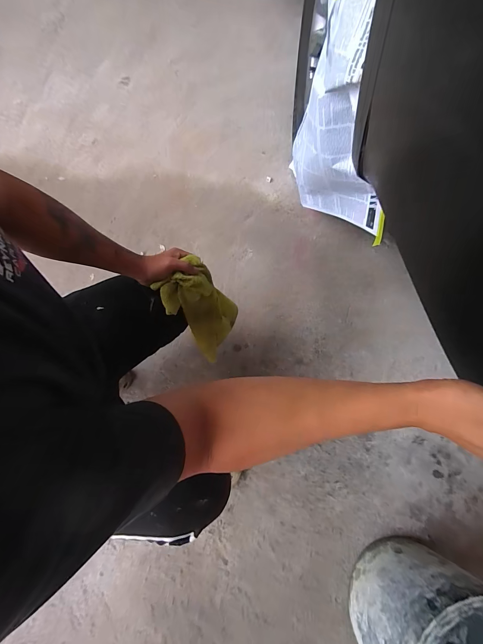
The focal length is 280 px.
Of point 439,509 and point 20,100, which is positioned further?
point 20,100

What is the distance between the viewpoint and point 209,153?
1045 mm

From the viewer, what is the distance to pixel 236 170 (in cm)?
103.0

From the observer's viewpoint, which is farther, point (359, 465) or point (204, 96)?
point (204, 96)

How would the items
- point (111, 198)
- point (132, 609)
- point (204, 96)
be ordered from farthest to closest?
point (204, 96) → point (111, 198) → point (132, 609)

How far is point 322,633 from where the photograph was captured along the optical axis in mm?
622

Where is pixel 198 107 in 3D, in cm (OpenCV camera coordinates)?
(-17.4, -85.9, 111.9)

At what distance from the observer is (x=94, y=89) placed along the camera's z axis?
3.660 feet

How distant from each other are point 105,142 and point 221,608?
1477mm

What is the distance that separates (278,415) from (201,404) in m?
0.079

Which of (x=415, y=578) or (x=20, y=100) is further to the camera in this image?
(x=20, y=100)

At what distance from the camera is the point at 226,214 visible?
97.5 centimetres

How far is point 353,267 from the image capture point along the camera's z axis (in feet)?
2.937

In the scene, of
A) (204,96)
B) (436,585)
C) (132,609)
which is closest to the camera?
(436,585)

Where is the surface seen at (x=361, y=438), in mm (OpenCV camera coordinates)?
(324, 316, 757)

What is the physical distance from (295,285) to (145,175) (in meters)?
0.683

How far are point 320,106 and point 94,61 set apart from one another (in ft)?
3.742

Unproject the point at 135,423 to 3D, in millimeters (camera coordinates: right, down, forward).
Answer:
(-99, 94, 261)

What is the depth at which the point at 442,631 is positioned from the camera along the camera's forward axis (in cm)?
38.9

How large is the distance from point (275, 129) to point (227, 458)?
3.852ft

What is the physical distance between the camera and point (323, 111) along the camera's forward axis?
581 millimetres

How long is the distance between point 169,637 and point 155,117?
1562mm

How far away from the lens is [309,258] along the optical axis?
0.921 meters
